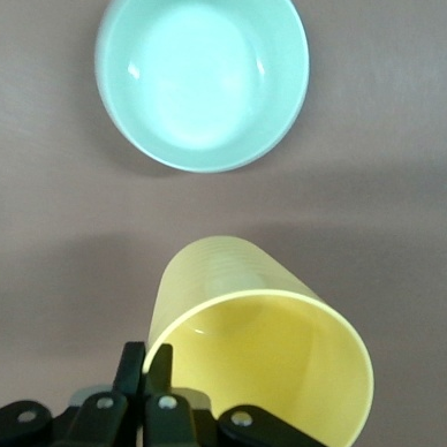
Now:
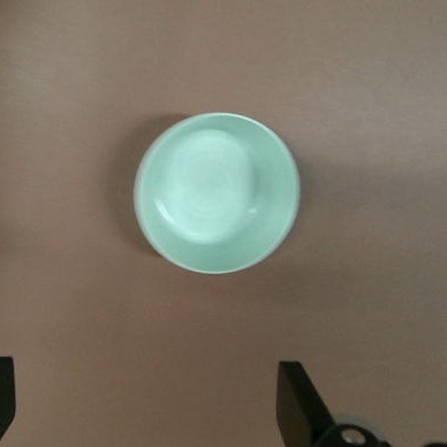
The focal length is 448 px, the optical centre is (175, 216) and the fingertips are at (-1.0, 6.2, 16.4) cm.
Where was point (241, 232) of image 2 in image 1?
[246, 127]
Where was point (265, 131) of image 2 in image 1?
out of view
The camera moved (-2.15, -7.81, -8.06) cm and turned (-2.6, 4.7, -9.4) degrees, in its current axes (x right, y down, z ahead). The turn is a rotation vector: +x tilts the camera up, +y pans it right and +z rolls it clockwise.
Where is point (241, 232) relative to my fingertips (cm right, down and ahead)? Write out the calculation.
Same point in image 1: (246, 127)
Lens distortion: small
With the camera's turn undone = (246, 127) rotated by (2.6, -4.7, 9.4) degrees = (225, 117)
Parallax in y = 117 - 232 = -115 px
Pixels from centre = 117 - 216 = -99 px
Depth = (focal length * move down - pixels from centre * move ahead) / parallax = (448 * (-7.81) - (-99) * (-8.06)) / (-115) = (-3498.88 - 797.94) / (-115) = -4296.82 / (-115) = 37.4 cm
Right of the camera = (x - centre x) * depth / focal length = (241 - 175) * 37.4 / 448 = 5.5 cm
Down from the camera = (y - centre y) * depth / focal length = (232 - 216) * 37.4 / 448 = 1.3 cm
Offset = (right, down, depth) - fingertips = (5.5, 1.3, 37.4) - (-1.0, 6.2, 16.4) = (6.5, -4.9, 21.0) cm
If I closed now, would that point be between the fingertips? no
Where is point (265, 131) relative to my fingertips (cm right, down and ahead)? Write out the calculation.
Same point in image 1: out of view, so can't triangulate
Estimated depth ≈ 34.2 cm
Right of the camera = (x - centre x) * depth / focal length = (265 - 175) * 34.2 / 448 = 6.9 cm
Down from the camera = (y - centre y) * depth / focal length = (131 - 216) * 34.2 / 448 = -6.5 cm
Offset = (right, down, depth) - fingertips = (6.9, -6.5, 34.2) - (-1.0, 6.2, 16.4) = (7.9, -12.7, 17.8) cm
If I closed now, would that point be between the fingertips? no
